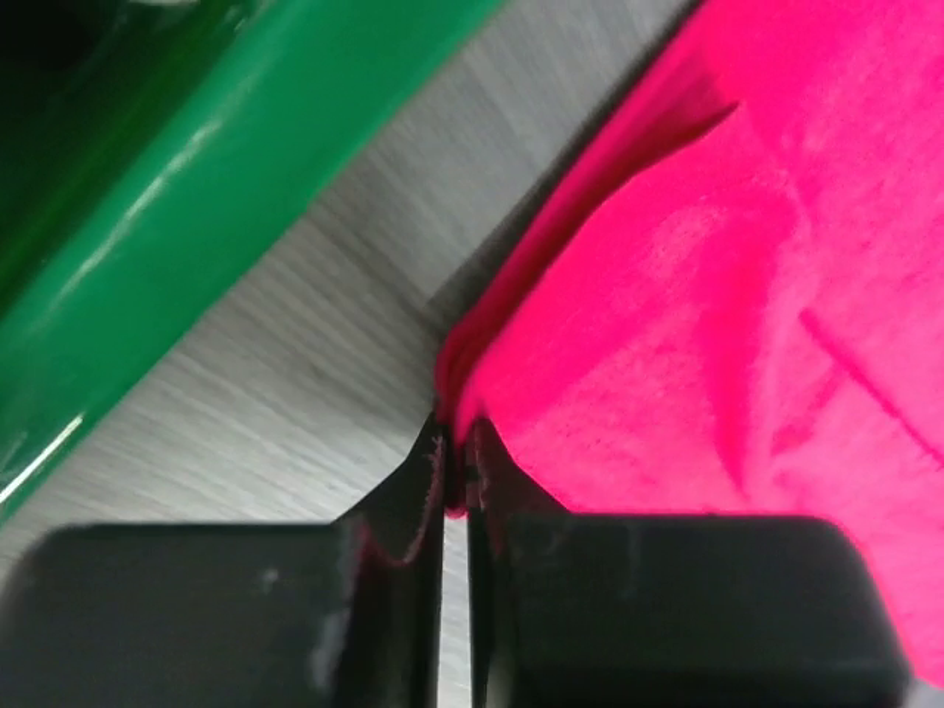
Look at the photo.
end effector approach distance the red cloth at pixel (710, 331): 0.02 metres.
